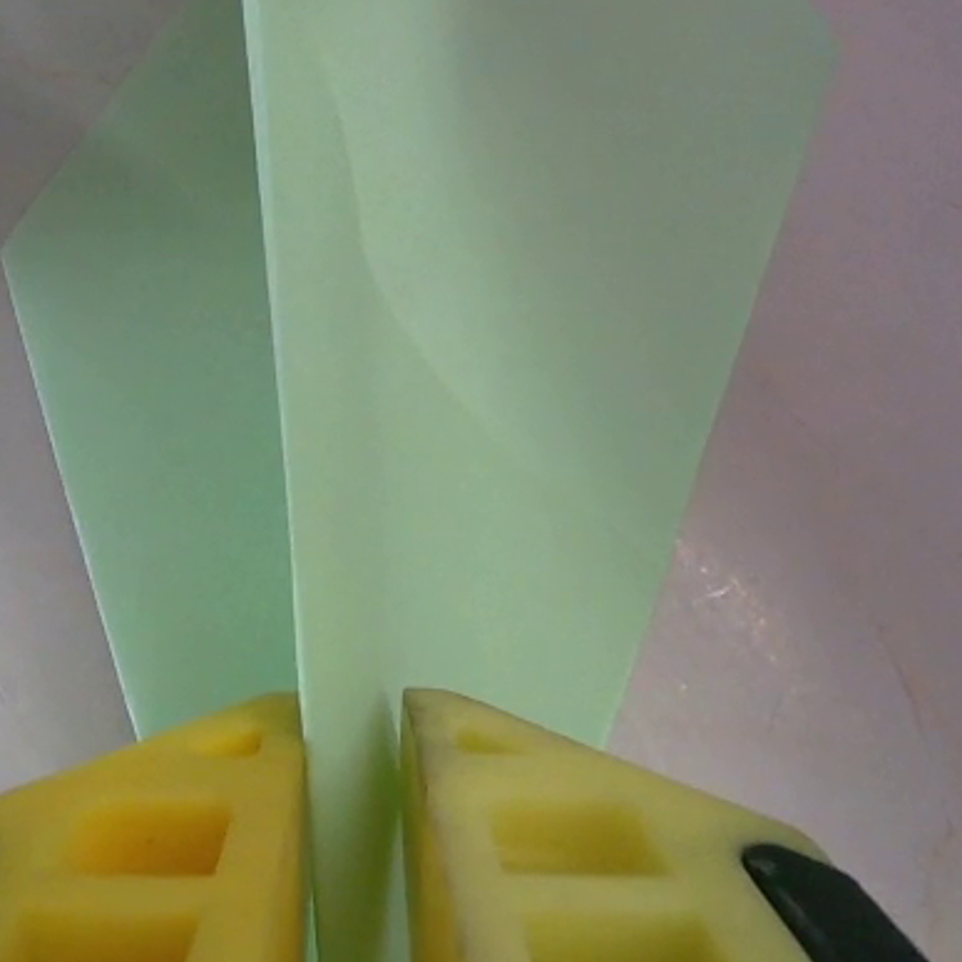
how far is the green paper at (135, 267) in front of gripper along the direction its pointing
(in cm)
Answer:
5.9 centimetres
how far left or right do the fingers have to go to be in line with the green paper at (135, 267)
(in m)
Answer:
left: 0.031 metres
